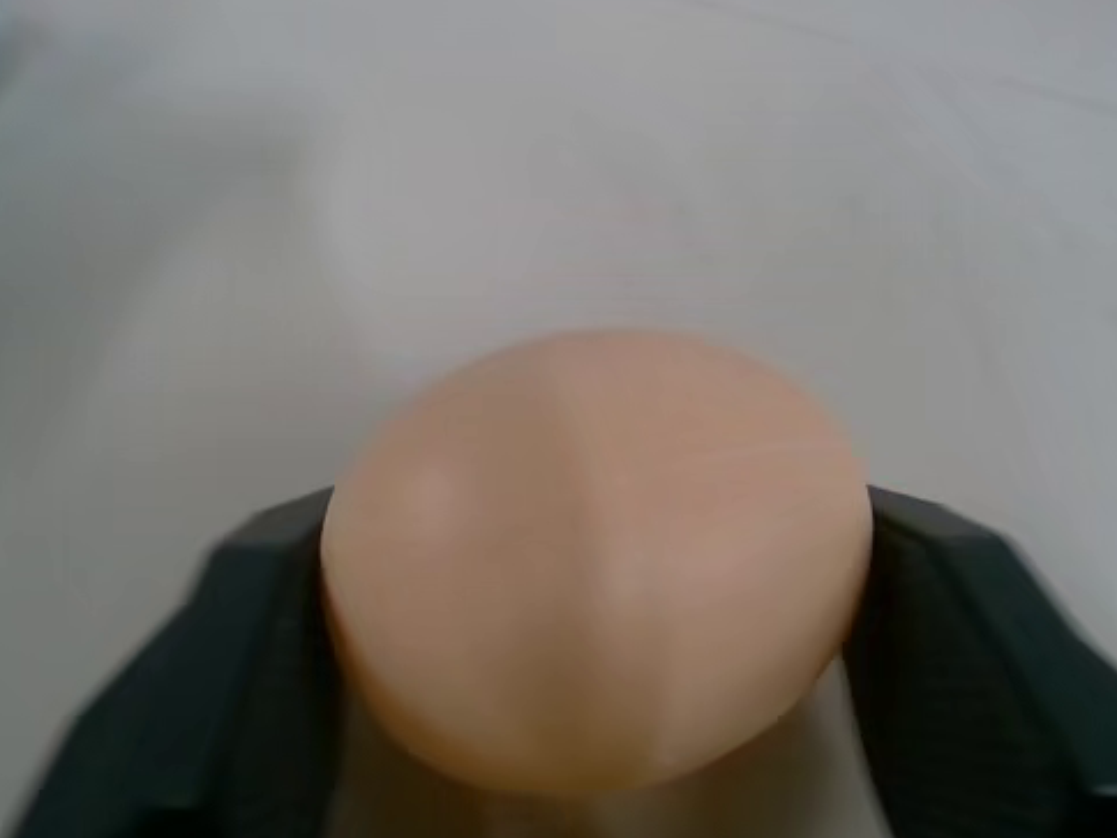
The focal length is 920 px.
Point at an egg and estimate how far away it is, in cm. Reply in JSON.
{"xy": [594, 550], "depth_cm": 7.1}
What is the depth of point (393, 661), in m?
0.074
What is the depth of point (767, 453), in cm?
7.9
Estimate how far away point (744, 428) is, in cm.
8.0
